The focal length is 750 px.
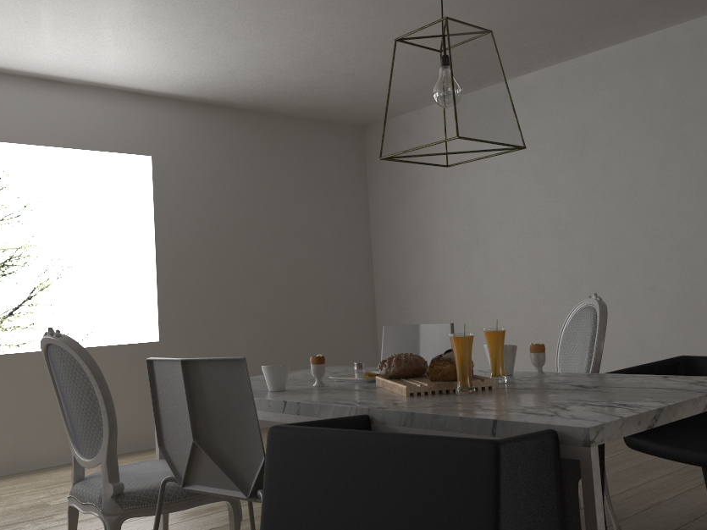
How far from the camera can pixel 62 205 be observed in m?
5.06

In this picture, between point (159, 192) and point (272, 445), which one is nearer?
point (272, 445)

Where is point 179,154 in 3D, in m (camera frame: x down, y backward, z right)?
(-0.78, -5.23, -1.22)

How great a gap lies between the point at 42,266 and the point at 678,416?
4.30 metres

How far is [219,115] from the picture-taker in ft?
18.0

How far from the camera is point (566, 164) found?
16.4 ft

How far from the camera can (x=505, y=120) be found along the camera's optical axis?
2.16 metres

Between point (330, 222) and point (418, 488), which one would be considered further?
point (330, 222)

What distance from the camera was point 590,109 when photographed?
4.85m

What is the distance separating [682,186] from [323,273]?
2741 millimetres

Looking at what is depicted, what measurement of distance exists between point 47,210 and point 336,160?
232cm

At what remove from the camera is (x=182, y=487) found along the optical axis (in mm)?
1904

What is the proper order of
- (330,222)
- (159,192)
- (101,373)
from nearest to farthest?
1. (101,373)
2. (159,192)
3. (330,222)

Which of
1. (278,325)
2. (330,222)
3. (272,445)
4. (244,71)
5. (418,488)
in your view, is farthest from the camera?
(330,222)

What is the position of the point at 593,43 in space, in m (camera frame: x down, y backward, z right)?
(-1.38, -4.66, 1.49)

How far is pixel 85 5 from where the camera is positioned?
142 inches

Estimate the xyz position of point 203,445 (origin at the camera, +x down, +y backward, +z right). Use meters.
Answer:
(0.43, -1.80, -0.36)

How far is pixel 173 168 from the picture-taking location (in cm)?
519

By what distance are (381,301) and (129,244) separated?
2.12m

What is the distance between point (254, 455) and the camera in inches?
68.4

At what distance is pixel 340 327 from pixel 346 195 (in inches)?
43.0

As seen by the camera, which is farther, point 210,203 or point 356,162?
point 356,162

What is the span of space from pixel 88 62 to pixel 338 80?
1.61m
